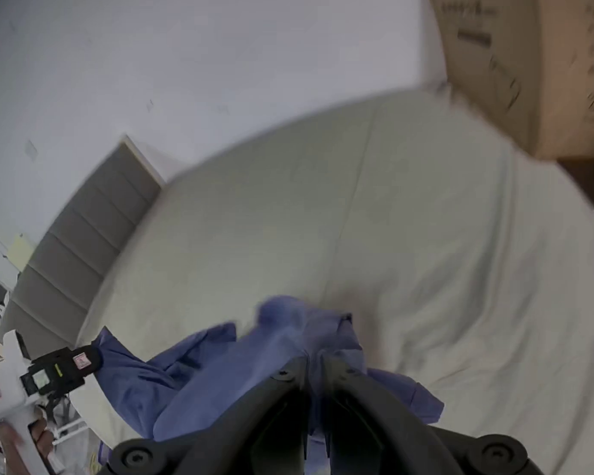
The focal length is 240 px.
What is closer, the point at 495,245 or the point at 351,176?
the point at 495,245

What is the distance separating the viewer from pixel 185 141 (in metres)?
1.081

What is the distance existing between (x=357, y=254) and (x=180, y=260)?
1.547 ft

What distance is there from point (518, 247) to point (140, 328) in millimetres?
786

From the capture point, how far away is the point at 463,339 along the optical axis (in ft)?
0.722

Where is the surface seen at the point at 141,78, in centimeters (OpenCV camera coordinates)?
(-72.2, -73.1, 82.5)

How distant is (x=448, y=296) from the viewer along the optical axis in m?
0.262

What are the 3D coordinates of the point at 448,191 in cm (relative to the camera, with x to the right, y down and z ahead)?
(26.2, -8.4, 36.8)

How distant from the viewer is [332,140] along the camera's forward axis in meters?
0.666

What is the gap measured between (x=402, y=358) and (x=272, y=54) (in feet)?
3.286

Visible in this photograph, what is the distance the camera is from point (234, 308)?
0.410 m

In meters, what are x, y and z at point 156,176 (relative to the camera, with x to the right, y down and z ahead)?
(-0.815, -0.361, 1.253)

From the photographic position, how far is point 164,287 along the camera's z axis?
56.6 centimetres

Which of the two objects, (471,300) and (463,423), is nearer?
(463,423)

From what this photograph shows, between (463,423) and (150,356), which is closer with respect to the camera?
(463,423)

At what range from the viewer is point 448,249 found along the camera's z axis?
0.991 ft

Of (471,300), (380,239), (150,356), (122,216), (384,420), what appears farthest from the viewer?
(122,216)

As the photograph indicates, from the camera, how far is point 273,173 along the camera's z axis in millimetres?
680

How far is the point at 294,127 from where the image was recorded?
0.884 metres

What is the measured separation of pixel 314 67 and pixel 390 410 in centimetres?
100.1

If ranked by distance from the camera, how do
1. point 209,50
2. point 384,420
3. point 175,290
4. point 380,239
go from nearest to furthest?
point 384,420, point 380,239, point 175,290, point 209,50

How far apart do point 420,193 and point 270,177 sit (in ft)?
1.358

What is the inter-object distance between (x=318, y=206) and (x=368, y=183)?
4.39 inches
